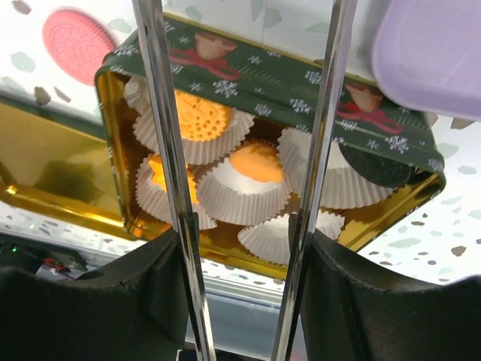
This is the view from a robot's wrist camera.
Would light from a torch held at the yellow cookie at (256, 161) have to travel left or right across the picture to reach the pink cookie at (77, 43)?

left

Counting sideways only, which of the pink cookie at (77, 43) or the yellow cookie at (256, 161) sits farther from the right side of the frame?

the pink cookie

If the picture were flipped upside down, would the pink cookie at (77, 43) be below the yellow cookie at (256, 161)?

yes

